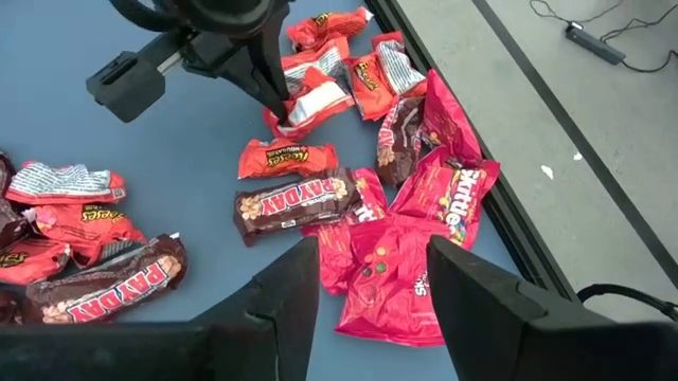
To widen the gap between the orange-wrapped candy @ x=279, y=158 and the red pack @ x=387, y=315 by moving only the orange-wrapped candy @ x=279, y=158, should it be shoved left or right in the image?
Left.
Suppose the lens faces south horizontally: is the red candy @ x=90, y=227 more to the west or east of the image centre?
East.
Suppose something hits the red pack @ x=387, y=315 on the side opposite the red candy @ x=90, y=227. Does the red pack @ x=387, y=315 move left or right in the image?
Left.
